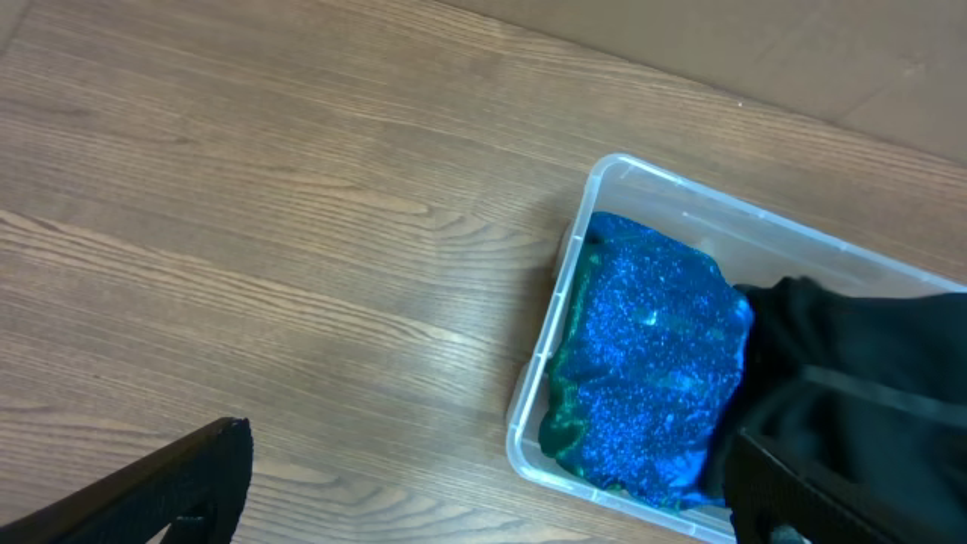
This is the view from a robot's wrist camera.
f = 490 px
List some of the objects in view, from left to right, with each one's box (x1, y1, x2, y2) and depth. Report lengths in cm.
clear plastic bin: [506, 154, 967, 542], 46.7 cm
blue glittery fabric: [539, 213, 752, 509], 38.7 cm
black cloth: [700, 278, 967, 539], 35.1 cm

